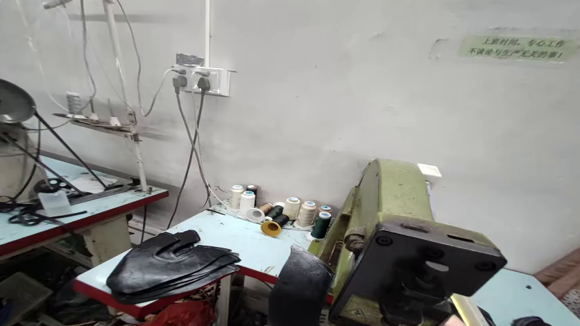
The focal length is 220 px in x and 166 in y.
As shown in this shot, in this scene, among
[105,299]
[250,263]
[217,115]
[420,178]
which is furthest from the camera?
[217,115]

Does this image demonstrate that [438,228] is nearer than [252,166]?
Yes

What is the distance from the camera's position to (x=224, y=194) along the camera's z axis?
85.8 centimetres

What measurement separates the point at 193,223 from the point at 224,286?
343 mm

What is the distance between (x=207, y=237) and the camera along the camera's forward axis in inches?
22.44

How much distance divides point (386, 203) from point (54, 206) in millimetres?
806

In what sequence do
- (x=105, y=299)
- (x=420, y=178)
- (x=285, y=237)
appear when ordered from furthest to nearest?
1. (x=285, y=237)
2. (x=105, y=299)
3. (x=420, y=178)

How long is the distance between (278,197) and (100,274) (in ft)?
1.719

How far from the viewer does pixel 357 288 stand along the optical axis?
15.8 cm

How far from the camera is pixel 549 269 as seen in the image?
0.576 m

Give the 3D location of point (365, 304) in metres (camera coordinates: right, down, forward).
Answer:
(0.064, 0.158, 0.159)

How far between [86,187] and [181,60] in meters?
0.662

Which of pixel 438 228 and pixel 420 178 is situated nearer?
pixel 438 228

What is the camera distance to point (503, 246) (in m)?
0.599

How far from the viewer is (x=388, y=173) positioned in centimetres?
30.3

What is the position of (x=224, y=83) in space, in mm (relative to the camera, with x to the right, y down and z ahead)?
(-189, -299, 685)

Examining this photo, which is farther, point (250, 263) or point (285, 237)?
point (285, 237)

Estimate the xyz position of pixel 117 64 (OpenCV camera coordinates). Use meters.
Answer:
(-0.448, -0.336, 0.622)

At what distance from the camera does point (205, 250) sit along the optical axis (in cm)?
47.7

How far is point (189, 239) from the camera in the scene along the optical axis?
534 millimetres

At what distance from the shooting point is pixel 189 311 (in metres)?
0.776

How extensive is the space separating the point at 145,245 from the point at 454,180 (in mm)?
828

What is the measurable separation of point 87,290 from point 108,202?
1.320 feet
